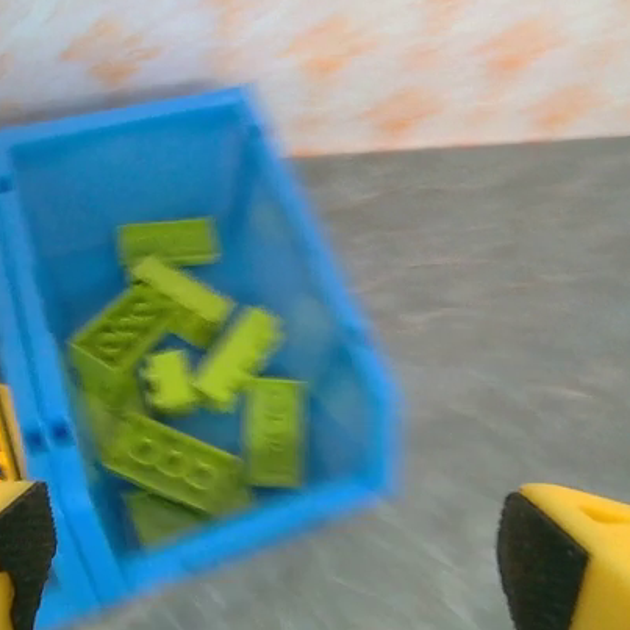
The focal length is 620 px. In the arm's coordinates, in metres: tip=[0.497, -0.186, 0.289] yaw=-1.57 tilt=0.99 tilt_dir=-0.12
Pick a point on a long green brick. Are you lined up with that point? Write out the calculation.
Long green brick: pixel (160, 458)
Spot straight below the gripper: (196, 604)
Offset right in the picture: about -0.025 m
Offset up in the picture: about 0.067 m
Picture right, in the arm's axes = (cos(yaw), sin(yaw)) = (cos(-1.57), sin(-1.57)) = (0.001, -1.000)
Picture up, in the arm's axes = (-sin(yaw), cos(yaw)) = (1.000, 0.001)
Move = offset right * picture right + offset up * picture up = -0.025 * (0.001, -1.000) + 0.067 * (1.000, 0.001) = (0.067, 0.025) m
Goal = tip + move = (0.497, -0.186) + (0.067, 0.025) = (0.564, -0.161) m
Distance to move = sqrt(0.067^2 + 0.025^2) = 0.072 m
Lined up (within 0.02 m)? 0.072 >= 0.02, so no
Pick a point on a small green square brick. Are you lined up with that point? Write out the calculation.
Small green square brick: pixel (180, 243)
Spot straight below the gripper: (196, 604)
Offset right in the picture: about -0.024 m
Offset up in the picture: about 0.218 m
Picture right, in the arm's axes = (cos(yaw), sin(yaw)) = (cos(-1.57), sin(-1.57)) = (0.001, -1.000)
Picture up, in the arm's axes = (-sin(yaw), cos(yaw)) = (1.000, 0.001)
Move = offset right * picture right + offset up * picture up = -0.024 * (0.001, -1.000) + 0.218 * (1.000, 0.001) = (0.218, 0.024) m
Goal = tip + move = (0.497, -0.186) + (0.218, 0.024) = (0.715, -0.162) m
Distance to move = sqrt(0.218^2 + 0.024^2) = 0.219 m
Lined up (within 0.02 m)? 0.219 >= 0.02, so no
